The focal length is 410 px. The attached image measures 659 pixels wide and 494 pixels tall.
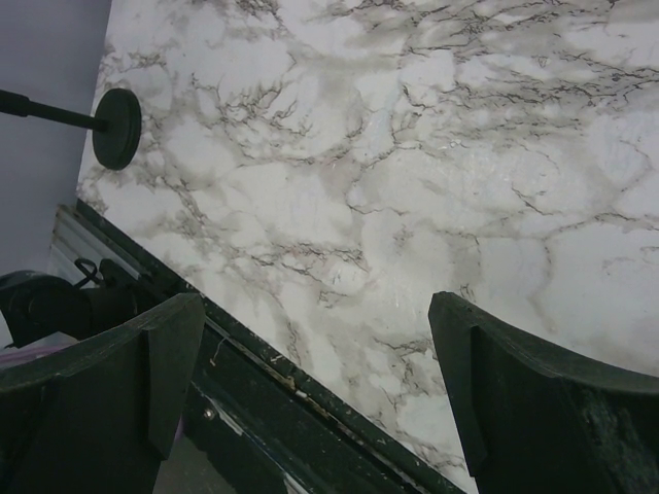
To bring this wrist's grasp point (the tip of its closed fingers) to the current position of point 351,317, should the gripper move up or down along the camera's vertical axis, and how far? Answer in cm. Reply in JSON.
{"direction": "down", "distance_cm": 3.5}

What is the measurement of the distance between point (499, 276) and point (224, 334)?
28.1 cm

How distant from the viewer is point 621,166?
22.0cm

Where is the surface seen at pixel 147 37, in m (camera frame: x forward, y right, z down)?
(0.518, -0.239, -0.274)

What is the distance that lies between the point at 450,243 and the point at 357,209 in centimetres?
8.0

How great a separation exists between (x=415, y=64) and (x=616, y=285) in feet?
0.646

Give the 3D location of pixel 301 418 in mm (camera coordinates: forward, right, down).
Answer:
(353, -27, 148)

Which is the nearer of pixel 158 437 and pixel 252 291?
pixel 158 437

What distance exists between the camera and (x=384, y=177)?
308 millimetres

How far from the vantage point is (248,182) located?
0.398 m

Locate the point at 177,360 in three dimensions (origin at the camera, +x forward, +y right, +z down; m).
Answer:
(0.123, -0.047, 0.034)

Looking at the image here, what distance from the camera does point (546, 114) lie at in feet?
0.796

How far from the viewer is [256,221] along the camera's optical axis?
39.0cm

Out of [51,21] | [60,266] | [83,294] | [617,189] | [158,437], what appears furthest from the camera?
[60,266]

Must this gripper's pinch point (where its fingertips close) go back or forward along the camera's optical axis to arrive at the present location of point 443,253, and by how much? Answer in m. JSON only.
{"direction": "forward", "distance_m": 0.130}

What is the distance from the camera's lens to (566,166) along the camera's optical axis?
23.6 centimetres

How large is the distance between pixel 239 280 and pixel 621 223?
0.315m

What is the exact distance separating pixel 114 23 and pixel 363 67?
0.458 metres

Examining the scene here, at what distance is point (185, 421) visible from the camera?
44.6 cm

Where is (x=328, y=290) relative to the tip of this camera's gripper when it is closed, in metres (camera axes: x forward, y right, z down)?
(0.188, 0.003, 0.015)

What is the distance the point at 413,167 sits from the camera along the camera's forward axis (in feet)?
0.965

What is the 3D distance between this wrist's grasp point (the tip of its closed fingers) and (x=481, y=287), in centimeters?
15.4

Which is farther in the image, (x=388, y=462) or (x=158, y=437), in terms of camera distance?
(x=388, y=462)

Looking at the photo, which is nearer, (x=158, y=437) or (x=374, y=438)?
(x=158, y=437)

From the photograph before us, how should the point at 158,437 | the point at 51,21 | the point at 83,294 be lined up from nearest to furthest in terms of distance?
the point at 158,437, the point at 83,294, the point at 51,21

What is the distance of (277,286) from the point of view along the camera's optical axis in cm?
37.2

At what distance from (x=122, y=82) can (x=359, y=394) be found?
20.59 inches
